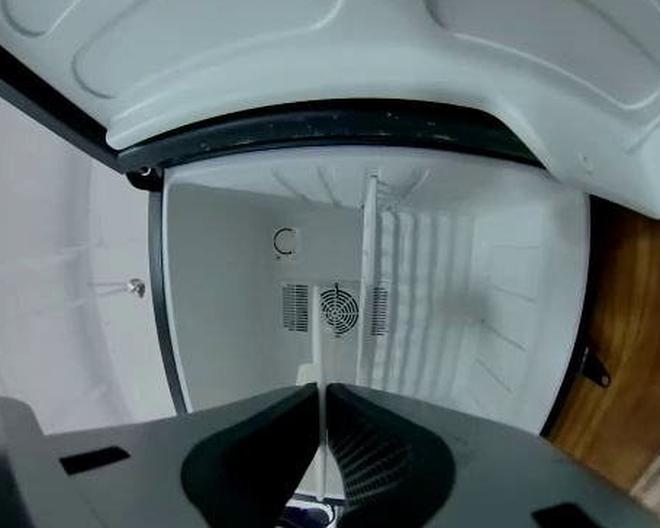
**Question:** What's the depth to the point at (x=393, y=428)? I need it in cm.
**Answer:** From the lens, the point at (x=393, y=428) is about 5.9 centimetres away.

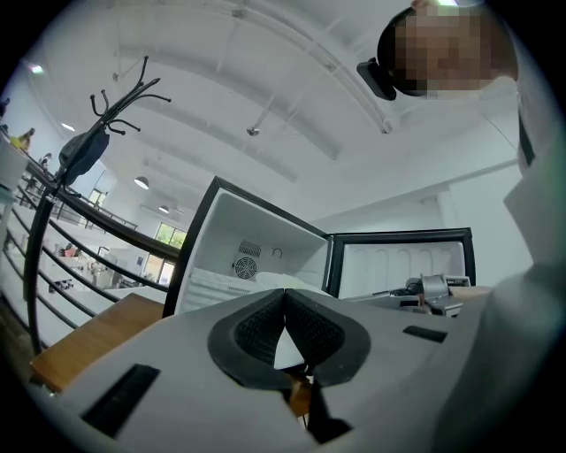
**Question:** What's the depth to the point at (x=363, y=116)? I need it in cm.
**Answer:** From the lens, the point at (x=363, y=116) is about 223.8 centimetres away.

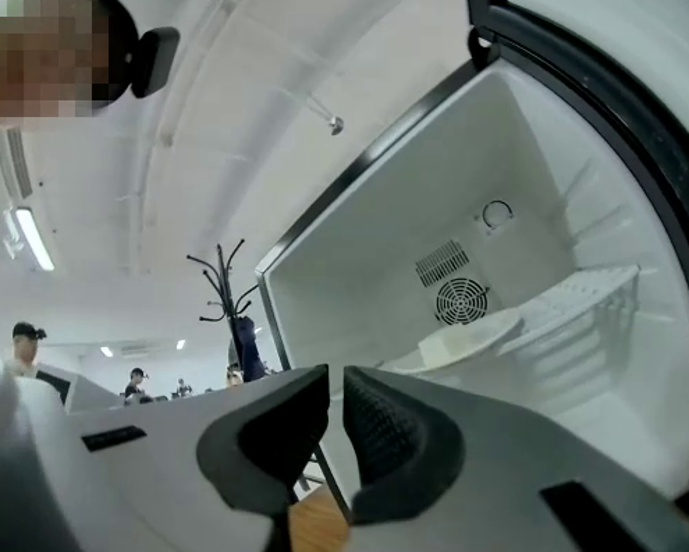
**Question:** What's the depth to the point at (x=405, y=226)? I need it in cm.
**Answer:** From the lens, the point at (x=405, y=226) is about 32.9 centimetres away.

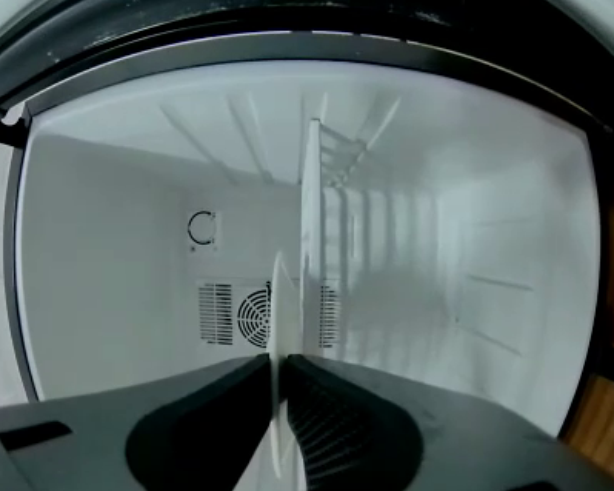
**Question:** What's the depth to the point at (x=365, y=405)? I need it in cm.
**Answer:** From the lens, the point at (x=365, y=405) is about 6.4 centimetres away.

